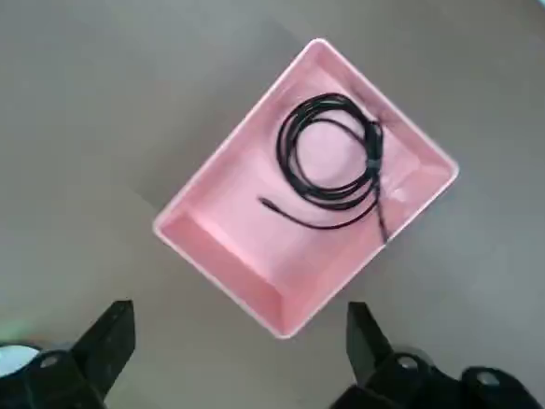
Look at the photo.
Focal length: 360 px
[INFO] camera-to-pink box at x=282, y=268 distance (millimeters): 585
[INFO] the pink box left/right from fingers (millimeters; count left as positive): -34
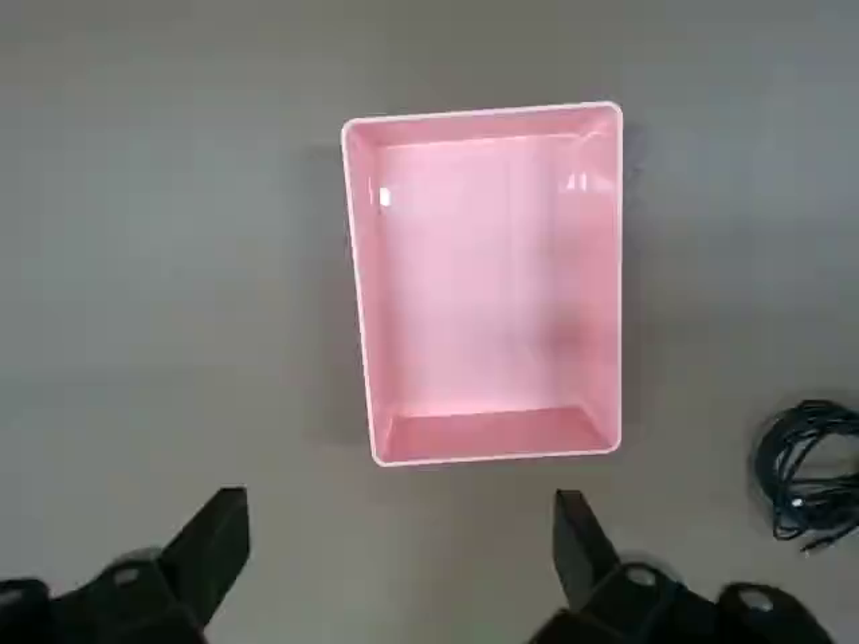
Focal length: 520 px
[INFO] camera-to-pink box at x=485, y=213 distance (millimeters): 552
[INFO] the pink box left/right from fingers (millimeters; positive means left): -58
